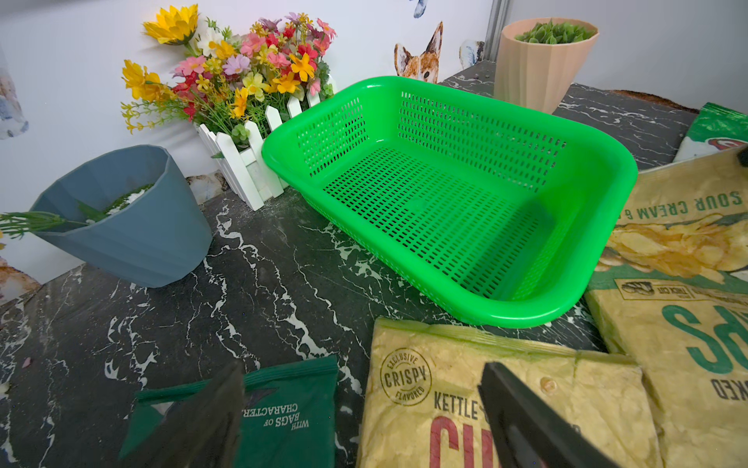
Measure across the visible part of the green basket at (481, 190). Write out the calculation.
Actual span ≈ 37.2 cm
Edge pixels: (297, 115), (598, 257)
Span in pixels = √((598 − 297)² + (257 − 115)²) = 333 px
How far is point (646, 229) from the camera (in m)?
0.30
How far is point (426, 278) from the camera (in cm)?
20.3
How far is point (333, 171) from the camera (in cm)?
43.9
